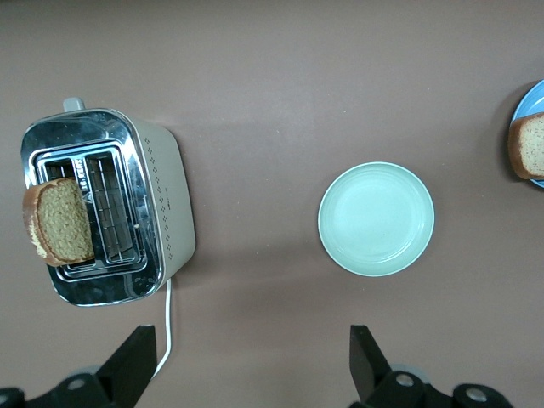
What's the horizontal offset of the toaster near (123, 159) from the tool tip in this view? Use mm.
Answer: Left by 176mm
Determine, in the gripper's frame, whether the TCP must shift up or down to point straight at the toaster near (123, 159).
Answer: Up
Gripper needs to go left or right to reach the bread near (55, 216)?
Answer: Left
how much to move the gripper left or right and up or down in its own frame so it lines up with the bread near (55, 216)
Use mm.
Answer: Left by 251mm, up by 32mm
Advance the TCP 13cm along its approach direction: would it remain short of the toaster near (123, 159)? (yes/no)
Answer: Yes
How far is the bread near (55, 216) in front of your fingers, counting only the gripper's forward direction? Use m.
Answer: 0.228m
